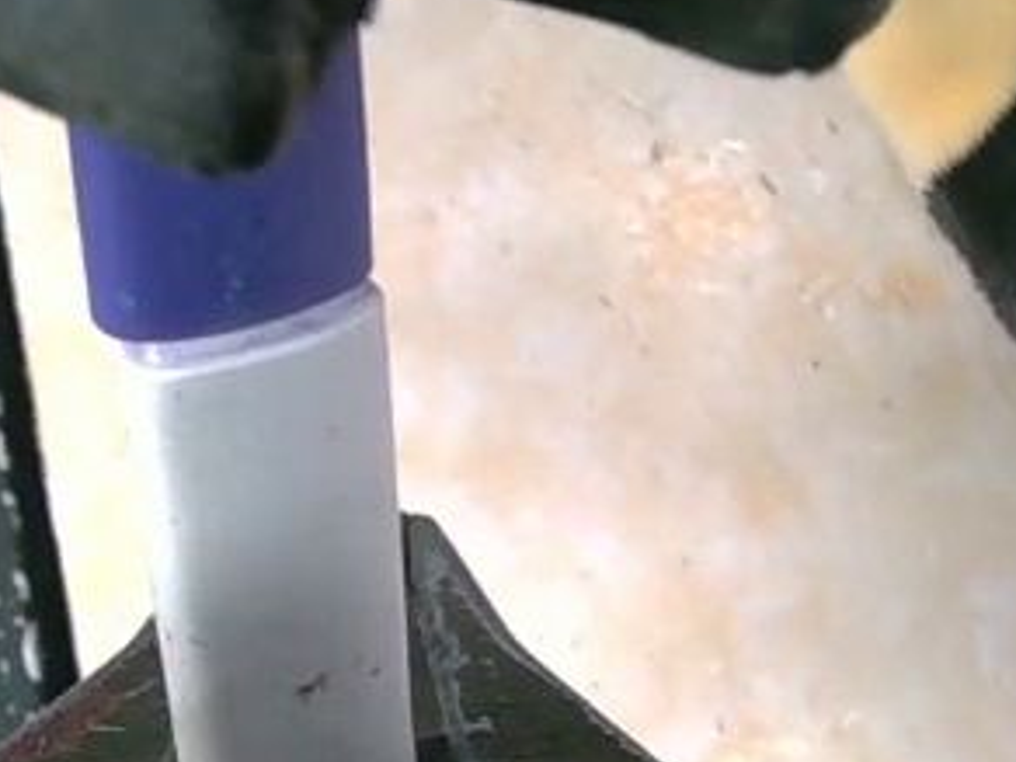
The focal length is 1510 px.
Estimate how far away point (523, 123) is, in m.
0.35
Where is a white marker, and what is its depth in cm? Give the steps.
Location: (280, 506)
Opposite edges: (158, 624), (401, 600)
Apparent span = sqrt((401 - 158)^2 + (624 - 600)^2) = 244 px
Physical span ≈ 1.4 cm
Distance from the camera = focal length * physical span / apparent span = 1510 * 1.4 / 244 = 8.7 cm
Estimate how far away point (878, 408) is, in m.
0.30
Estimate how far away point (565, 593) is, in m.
0.31
